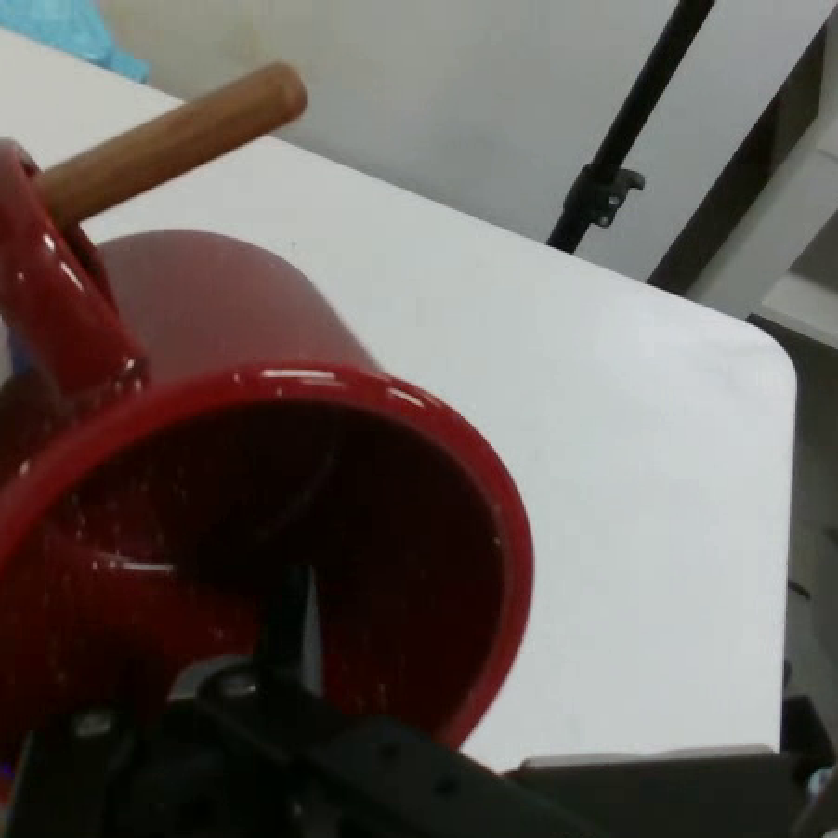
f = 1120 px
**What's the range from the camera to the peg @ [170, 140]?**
17.5 cm

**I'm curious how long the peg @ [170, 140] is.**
4.4 cm

